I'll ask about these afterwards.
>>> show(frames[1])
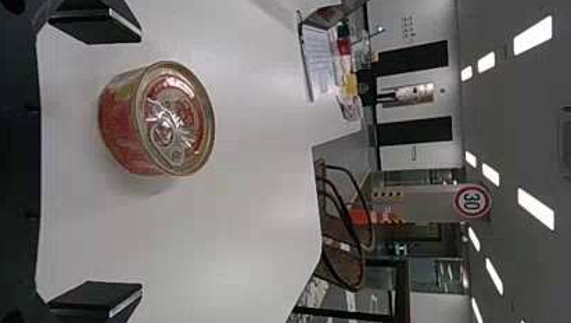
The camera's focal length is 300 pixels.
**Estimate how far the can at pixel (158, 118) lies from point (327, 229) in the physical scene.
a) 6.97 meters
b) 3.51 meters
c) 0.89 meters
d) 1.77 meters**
d) 1.77 meters

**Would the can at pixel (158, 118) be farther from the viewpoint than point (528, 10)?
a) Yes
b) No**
b) No

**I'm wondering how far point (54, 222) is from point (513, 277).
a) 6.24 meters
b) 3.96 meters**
a) 6.24 meters

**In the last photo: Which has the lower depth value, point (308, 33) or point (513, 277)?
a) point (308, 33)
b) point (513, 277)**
a) point (308, 33)

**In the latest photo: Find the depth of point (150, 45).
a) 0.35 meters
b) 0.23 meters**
b) 0.23 meters

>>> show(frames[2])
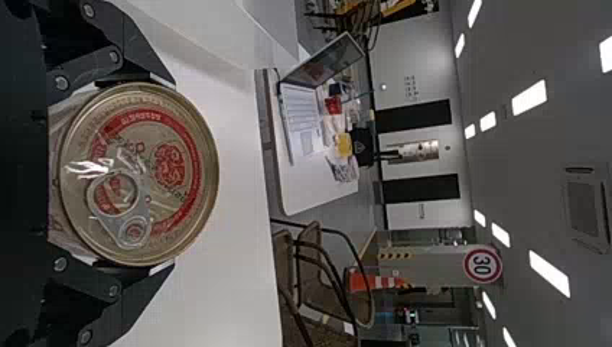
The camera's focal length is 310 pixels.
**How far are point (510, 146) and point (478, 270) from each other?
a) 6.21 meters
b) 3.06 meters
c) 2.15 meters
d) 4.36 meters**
c) 2.15 meters

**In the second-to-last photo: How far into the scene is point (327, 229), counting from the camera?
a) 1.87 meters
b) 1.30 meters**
a) 1.87 meters

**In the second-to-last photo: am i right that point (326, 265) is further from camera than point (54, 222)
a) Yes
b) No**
a) Yes

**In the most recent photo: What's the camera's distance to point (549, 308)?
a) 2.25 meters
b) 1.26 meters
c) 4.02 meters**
c) 4.02 meters

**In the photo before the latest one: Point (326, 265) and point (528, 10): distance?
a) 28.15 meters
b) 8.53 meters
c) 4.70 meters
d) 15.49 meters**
c) 4.70 meters

